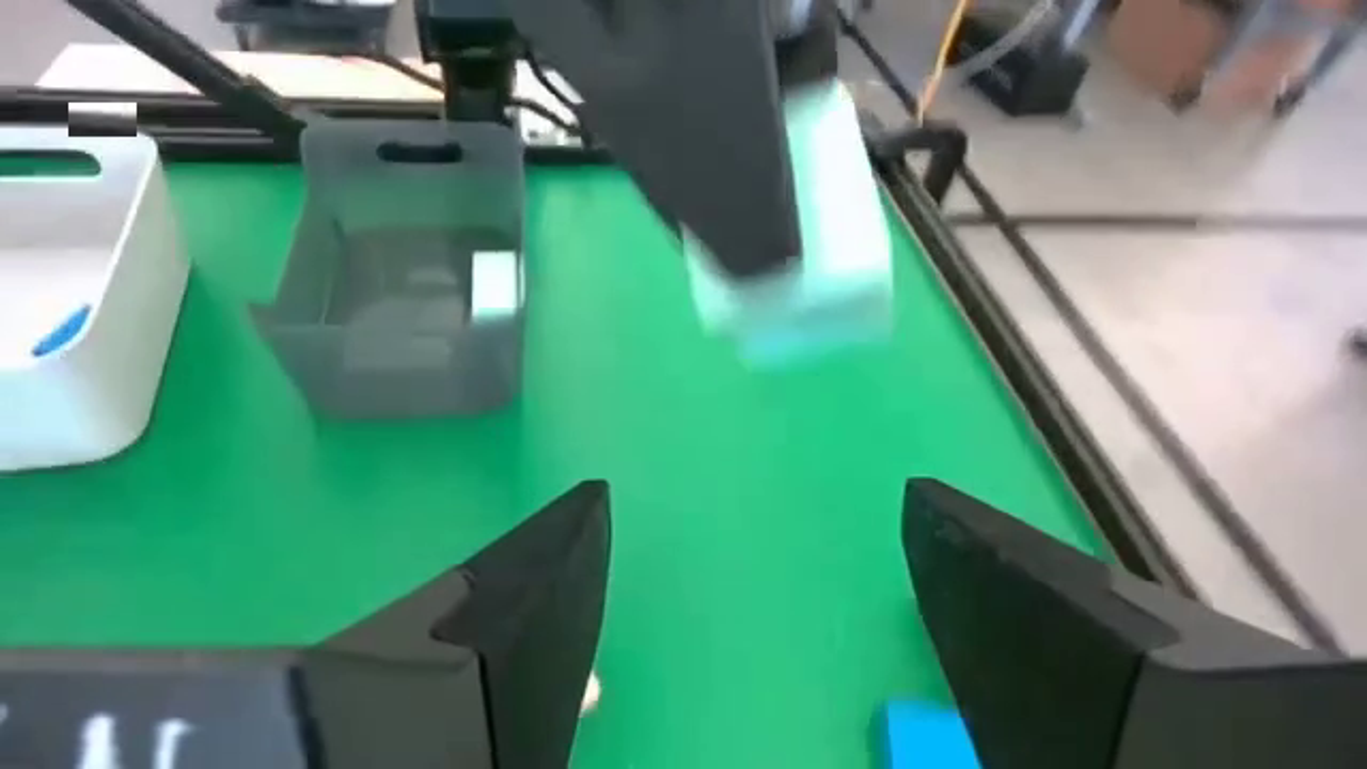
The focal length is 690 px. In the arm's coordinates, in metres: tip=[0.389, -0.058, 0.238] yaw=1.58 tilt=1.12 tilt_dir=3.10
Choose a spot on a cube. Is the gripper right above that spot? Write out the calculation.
Cube: at (846, 214)
Going straight down, the gripper lands: below the image
Error right in the image ≈ 0.008 m
Error up in the image ≈ 0.026 m
Image right, in the arm's axes = (cos(yaw), sin(yaw)) = (cos(1.58), sin(1.58)) = (-0.009, 1.000)
Image up, in the arm's axes = (-sin(yaw), cos(yaw)) = (-1.000, -0.009)
Move = error right × image right + error up × image up = 0.008 × (-0.009, 1.000) + 0.026 × (-1.000, -0.009) = (-0.026, 0.008) m
Goal = tip + move = (0.389, -0.058) + (-0.026, 0.008) = (0.363, -0.050) m
Distance to move = √((-0.026)² + 0.008²) = 0.027 m
Lined up (within 0.02 m)? 0.027 ≥ 0.02, so no
